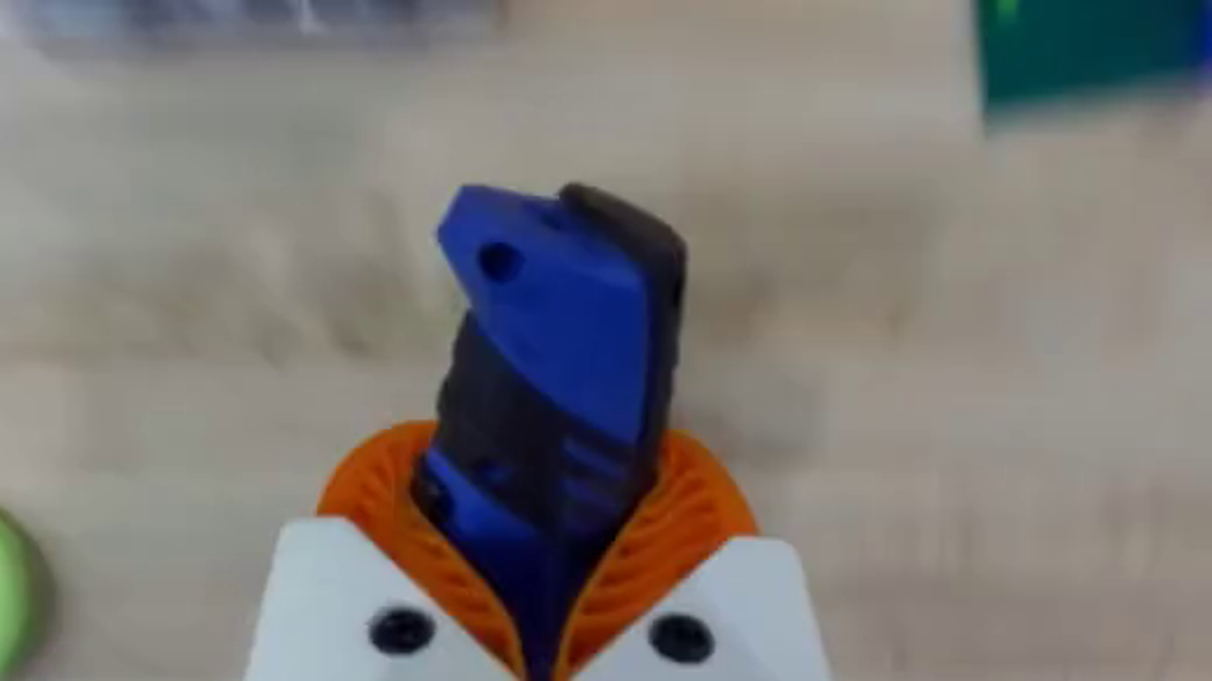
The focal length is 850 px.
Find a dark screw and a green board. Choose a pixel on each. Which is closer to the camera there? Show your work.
Dark screw: at (402, 628), depth: about 13.6 cm
Green board: at (1066, 47), depth: about 34.2 cm
Depths: 13.6 < 34.2
Closer to the camera: dark screw
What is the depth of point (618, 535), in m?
0.163
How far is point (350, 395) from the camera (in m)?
0.362
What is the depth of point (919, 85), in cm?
34.7
